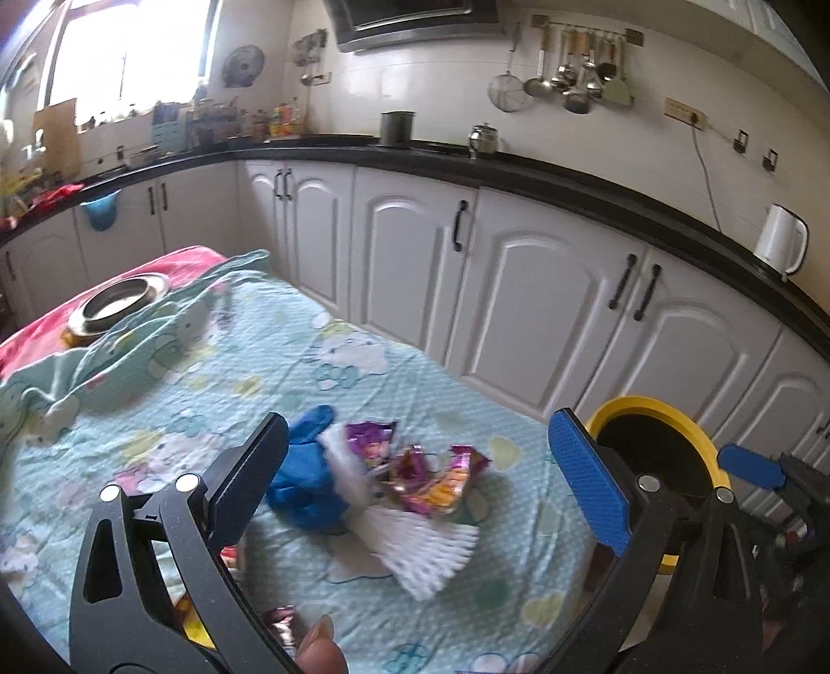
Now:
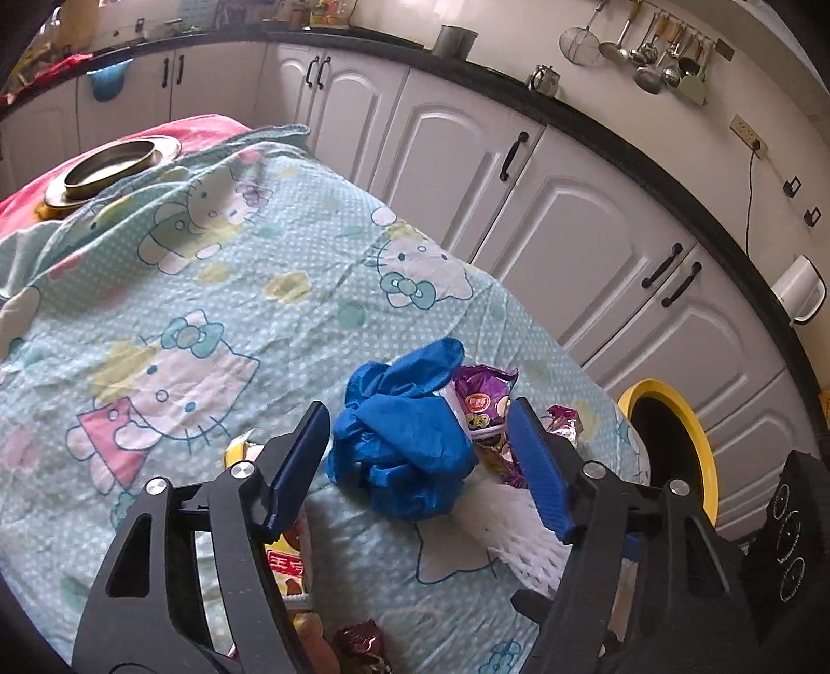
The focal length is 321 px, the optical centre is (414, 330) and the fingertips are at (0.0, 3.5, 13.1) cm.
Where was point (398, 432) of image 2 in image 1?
[288, 466]
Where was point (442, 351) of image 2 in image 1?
[317, 413]
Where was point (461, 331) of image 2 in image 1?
[377, 400]
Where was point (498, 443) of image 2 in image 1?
[391, 478]
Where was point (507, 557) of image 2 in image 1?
[386, 562]
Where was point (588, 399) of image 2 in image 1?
[508, 435]
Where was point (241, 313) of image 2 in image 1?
[216, 407]
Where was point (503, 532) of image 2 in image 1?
[381, 542]
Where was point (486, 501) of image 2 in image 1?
[369, 520]
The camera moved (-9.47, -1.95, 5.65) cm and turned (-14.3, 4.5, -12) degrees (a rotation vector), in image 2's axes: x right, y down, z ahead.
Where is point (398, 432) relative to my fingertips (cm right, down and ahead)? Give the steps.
Match in image 1: (288, 466)
Lens distortion: too large to triangulate
Depth by eye ≈ 11.5 cm
Right of the camera = (x - centre x) · depth / focal length = (398 - 414) · 11.5 / 321 = -0.6 cm
Down from the camera = (y - centre y) · depth / focal length = (432 - 330) · 11.5 / 321 = 3.7 cm
Offset = (right, down, depth) - fingertips = (-0.6, 3.7, 11.5) - (0.0, 3.5, 13.1) = (-0.6, 0.2, -1.6) cm
If I closed now, would that point be between the fingertips? yes
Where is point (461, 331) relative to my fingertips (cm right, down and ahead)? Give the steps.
Match in image 1: (377, 400)
Lens distortion: small
With the camera's turn undone = (377, 400) rotated by (14.3, -4.5, 12) degrees = (347, 308)
Disparity in x = 347 - 461 = -114 px
Pixels from centre = 347 - 414 = -67 px
Depth = (focal length · move right - pixels from centre · move ahead) / disparity = (321 · (-9.47) - (-67) · 5.65) / (-114) = (-3039.87 - (-378.55)) / (-114) = -2661.32 / (-114) = 23.3 cm
Right of the camera = (x - centre x) · depth / focal length = (461 - 414) · 23.3 / 321 = 3.4 cm
Down from the camera = (y - centre y) · depth / focal length = (331 - 330) · 23.3 / 321 = 0.1 cm
Offset = (right, down, depth) - fingertips = (3.4, 0.1, 23.3) - (0.0, 3.5, 13.1) = (3.4, -3.4, 10.2) cm
If I closed now, would that point be between the fingertips? no
